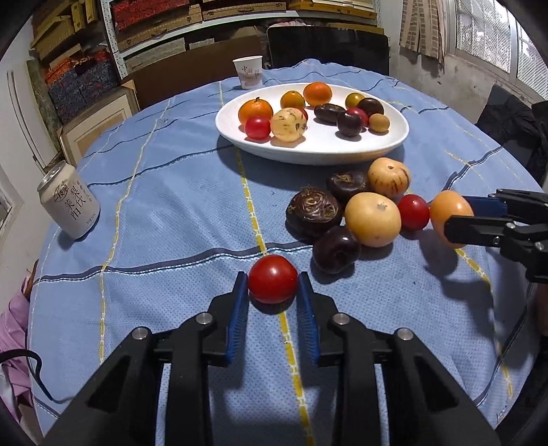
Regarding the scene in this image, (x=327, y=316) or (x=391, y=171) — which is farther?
(x=391, y=171)

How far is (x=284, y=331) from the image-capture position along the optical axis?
0.12 meters

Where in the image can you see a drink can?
(69, 206)

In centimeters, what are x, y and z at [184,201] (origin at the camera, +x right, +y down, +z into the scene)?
(-8.9, -2.2, 19.9)

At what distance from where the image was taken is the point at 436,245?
0.14 meters

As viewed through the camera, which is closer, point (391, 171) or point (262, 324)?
point (262, 324)

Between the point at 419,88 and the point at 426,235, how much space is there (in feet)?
5.76

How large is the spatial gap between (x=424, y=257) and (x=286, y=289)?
0.376 feet

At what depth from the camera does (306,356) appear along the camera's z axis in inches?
4.22

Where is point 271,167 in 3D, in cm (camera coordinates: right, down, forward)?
(-0.2, -5.9, 22.5)

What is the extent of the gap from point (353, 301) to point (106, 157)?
1.537 feet

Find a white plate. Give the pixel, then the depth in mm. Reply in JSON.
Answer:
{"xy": [310, 150], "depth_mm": 170}

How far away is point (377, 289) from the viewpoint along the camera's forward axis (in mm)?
130

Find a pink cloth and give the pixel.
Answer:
(15, 310)

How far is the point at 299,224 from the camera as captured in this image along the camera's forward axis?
155 millimetres

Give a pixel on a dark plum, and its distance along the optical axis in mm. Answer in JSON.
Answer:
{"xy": [336, 254], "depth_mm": 129}

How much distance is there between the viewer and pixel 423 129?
0.821ft

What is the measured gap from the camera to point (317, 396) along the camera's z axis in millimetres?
89

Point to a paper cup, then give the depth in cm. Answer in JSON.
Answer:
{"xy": [248, 73], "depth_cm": 41.9}

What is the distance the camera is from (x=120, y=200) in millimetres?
221

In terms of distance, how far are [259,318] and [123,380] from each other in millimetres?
93

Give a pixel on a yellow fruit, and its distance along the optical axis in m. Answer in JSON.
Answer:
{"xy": [373, 220], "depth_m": 0.131}

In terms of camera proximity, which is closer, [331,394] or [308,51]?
[331,394]
